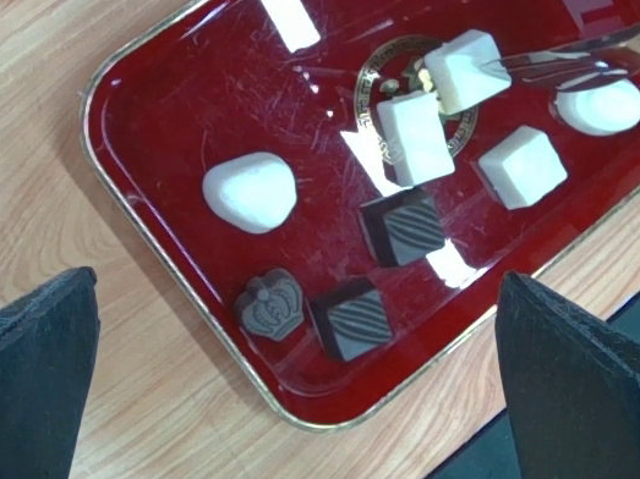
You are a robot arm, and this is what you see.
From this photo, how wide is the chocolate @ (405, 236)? 3.0 cm.
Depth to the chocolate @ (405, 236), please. 31.1 cm.
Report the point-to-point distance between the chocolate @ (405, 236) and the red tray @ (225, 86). 9.1 cm.
